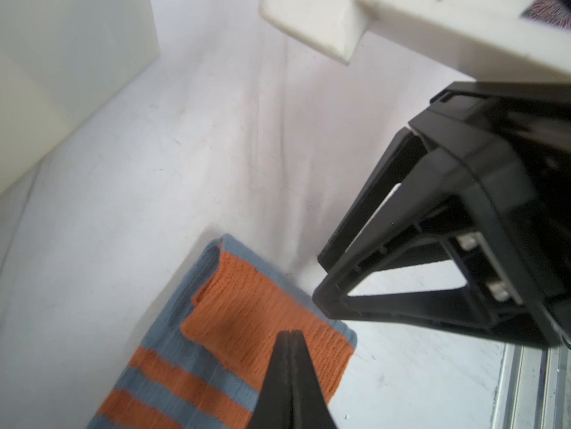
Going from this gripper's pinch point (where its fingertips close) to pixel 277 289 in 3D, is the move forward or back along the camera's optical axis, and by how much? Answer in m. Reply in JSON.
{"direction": "forward", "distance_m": 0.029}

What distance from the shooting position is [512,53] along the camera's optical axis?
0.06m

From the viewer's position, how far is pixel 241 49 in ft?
0.57

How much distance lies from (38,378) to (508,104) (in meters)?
0.20

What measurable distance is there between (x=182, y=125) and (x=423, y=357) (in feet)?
0.69

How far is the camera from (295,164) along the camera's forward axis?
165mm

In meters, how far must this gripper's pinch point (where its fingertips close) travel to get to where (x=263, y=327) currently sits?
0.03

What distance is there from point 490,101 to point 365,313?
87 millimetres

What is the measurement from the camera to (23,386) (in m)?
0.10

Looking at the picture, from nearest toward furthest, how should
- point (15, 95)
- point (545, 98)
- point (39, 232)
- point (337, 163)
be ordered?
point (545, 98), point (15, 95), point (39, 232), point (337, 163)

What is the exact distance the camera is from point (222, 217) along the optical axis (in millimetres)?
143

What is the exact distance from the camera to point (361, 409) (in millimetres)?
143

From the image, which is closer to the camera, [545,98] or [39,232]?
[545,98]

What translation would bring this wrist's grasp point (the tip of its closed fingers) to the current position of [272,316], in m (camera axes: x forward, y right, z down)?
(0.026, -0.008, -0.001)

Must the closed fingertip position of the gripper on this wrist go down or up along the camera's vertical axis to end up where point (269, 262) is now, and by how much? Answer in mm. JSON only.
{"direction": "up", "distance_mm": 22}

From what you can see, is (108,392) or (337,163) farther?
(337,163)

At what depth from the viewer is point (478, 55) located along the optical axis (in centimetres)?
6.5

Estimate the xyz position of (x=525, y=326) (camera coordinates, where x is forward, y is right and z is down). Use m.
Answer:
(0.076, 0.076, 0.033)

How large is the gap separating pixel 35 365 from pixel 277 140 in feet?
0.52

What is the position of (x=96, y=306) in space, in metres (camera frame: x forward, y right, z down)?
(0.117, -0.090, 0.041)

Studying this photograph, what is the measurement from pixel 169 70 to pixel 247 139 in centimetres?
6.3

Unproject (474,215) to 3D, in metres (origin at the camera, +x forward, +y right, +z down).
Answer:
(0.062, 0.050, 0.000)

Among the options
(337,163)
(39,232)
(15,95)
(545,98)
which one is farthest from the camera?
(337,163)

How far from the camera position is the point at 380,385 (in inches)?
5.91

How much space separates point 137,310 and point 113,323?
0.42 inches

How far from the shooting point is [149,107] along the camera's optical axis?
0.472 ft

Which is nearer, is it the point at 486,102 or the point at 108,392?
the point at 486,102
